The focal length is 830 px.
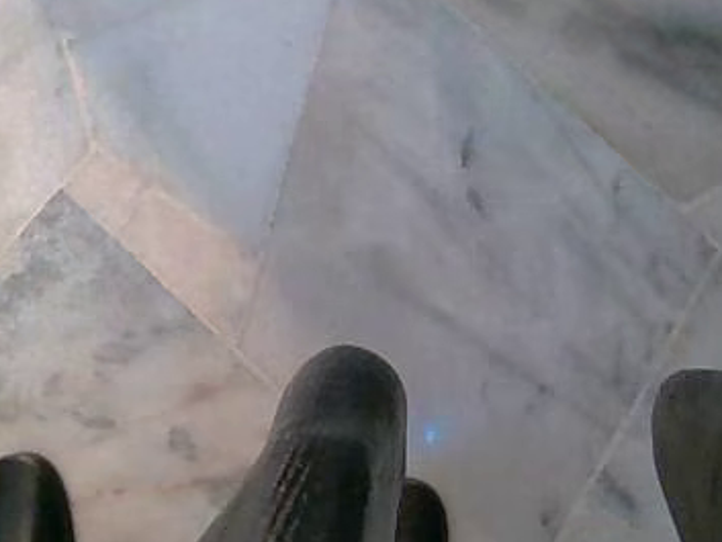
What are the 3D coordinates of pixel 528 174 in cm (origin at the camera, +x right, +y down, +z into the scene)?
(13.4, -7.5, 65.4)

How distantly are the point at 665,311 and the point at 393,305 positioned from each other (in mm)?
213

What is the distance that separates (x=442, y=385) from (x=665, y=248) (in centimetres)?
20.5

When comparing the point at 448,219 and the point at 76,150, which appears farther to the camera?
the point at 76,150

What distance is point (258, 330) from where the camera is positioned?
67.4cm

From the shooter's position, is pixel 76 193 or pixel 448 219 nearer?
pixel 448 219

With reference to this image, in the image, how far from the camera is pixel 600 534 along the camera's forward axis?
61.3 cm

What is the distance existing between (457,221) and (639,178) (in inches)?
5.77

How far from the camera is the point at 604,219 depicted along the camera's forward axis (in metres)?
0.641

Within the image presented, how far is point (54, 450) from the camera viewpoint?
69.0cm

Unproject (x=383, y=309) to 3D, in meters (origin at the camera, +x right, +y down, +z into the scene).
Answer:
(0.019, 0.032, 0.660)

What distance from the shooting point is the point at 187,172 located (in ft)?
2.287

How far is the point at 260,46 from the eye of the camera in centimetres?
69.9

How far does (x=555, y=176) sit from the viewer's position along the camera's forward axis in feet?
2.135

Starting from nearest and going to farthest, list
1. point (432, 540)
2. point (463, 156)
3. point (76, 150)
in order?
point (432, 540)
point (463, 156)
point (76, 150)

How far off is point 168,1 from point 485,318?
37.1 centimetres

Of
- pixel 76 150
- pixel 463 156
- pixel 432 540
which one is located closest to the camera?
pixel 432 540

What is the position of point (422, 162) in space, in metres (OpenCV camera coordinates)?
(0.050, -0.085, 0.668)

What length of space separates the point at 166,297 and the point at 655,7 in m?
0.455

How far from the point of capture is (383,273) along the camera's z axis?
2.177 ft

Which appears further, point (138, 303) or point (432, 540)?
point (138, 303)

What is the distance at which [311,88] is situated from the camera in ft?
2.257

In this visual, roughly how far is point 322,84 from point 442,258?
172 mm
